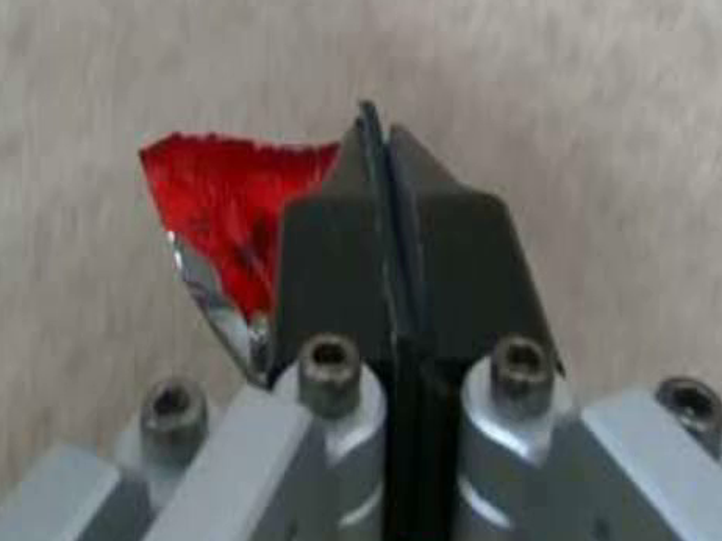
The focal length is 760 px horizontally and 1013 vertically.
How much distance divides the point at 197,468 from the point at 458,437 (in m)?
0.04

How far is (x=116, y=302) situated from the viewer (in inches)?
8.23

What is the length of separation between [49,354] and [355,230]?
117 millimetres

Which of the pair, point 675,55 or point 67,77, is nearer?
point 67,77

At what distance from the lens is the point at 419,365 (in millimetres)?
99

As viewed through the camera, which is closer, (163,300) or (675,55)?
(163,300)

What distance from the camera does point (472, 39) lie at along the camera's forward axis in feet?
0.95

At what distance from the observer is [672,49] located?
0.30 metres

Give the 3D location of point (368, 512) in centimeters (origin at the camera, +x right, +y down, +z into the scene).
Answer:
(0.1, 2.2, 9.5)

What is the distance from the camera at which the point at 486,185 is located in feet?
0.81

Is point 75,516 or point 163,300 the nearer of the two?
point 75,516

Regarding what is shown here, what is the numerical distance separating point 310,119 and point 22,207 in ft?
0.31

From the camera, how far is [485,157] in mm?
256

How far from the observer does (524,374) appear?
9.3 centimetres

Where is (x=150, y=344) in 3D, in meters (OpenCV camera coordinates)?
(-0.057, 0.015, 0.203)

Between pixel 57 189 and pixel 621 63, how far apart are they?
0.21 m

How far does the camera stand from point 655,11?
0.31 meters

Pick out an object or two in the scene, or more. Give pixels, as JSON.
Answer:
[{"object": "red wrapper scrap", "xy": [221, 200]}]
